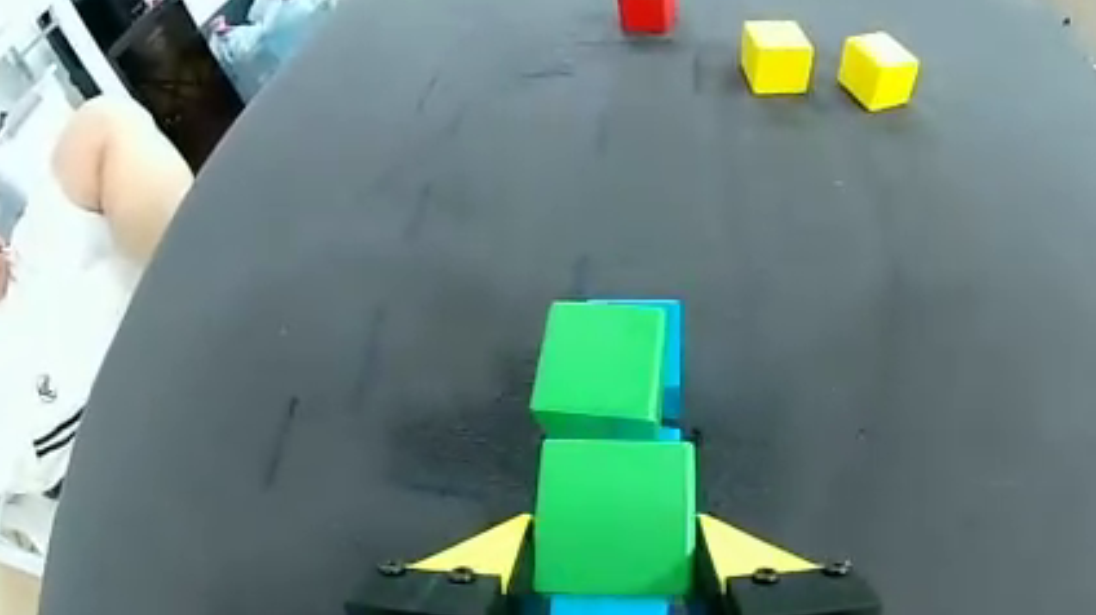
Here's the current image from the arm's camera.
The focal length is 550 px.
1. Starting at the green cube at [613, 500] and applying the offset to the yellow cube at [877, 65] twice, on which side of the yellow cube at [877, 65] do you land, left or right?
Right
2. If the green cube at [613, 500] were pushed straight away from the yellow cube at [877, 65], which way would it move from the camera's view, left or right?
Left
